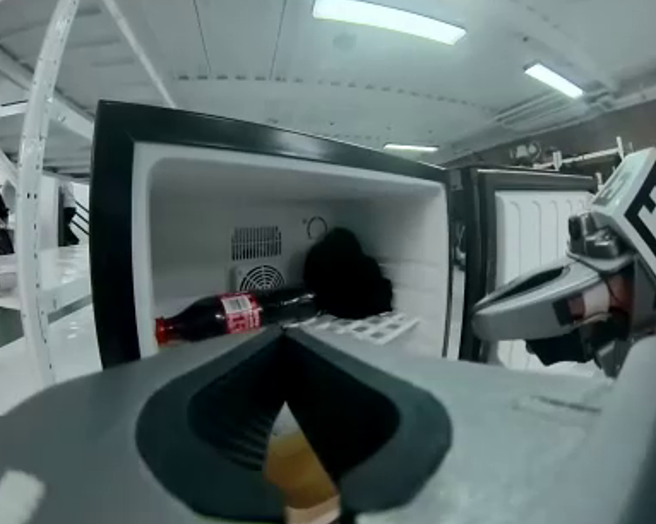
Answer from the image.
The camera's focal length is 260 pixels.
Along the camera's viewing axis, the surface at <345, 168> is 21 centimeters out.
Along the camera's viewing axis, the surface at <374, 7> is 116 centimeters out.
Along the camera's viewing axis, the surface at <124, 177> is 10 centimeters out.
Along the camera's viewing axis, the surface at <427, 112> is 366 centimeters out.
